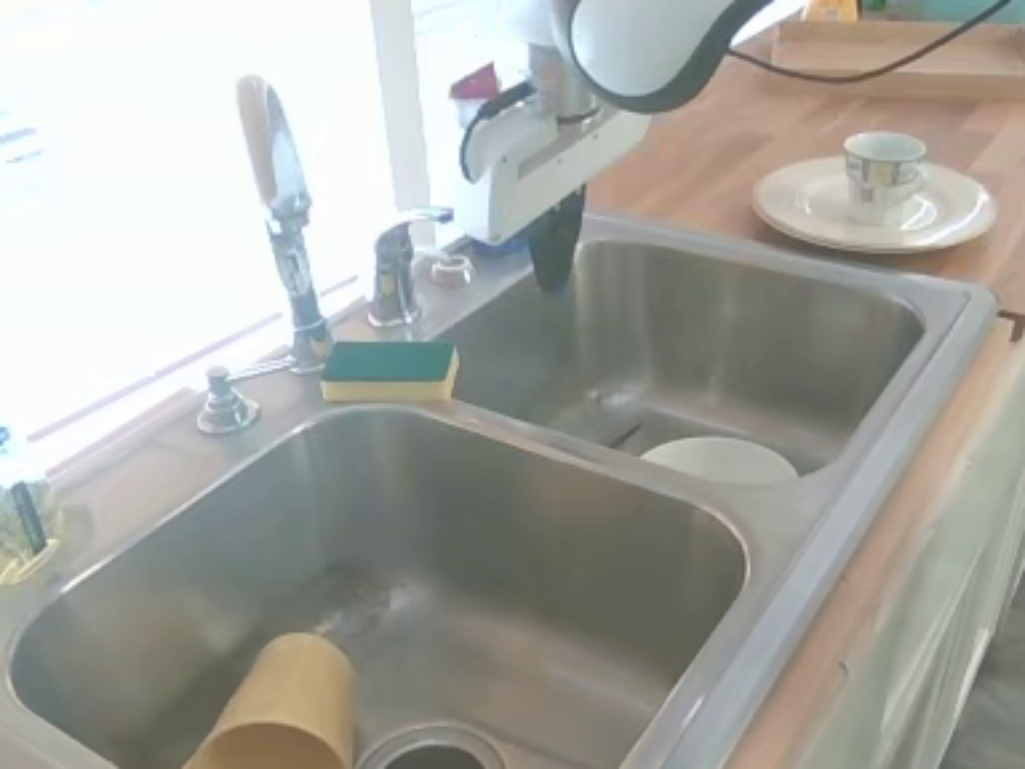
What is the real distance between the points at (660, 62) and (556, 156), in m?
0.19
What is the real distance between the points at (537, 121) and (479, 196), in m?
0.06
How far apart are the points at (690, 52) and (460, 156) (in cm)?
19.7
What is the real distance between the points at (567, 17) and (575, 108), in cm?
13.6
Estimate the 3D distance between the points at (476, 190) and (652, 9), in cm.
19.7
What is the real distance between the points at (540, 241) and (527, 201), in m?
0.08
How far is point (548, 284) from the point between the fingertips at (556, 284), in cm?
1.0
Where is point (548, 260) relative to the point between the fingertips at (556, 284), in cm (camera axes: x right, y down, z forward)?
-0.5, -1.5, -3.2
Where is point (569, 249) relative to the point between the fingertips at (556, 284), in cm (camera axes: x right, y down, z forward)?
1.1, -2.4, -2.7
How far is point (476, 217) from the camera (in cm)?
70.8
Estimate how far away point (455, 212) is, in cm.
71.8
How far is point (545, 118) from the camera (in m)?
0.71
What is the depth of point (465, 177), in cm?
69.7
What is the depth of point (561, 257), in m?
0.82
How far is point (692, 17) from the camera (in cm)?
54.1
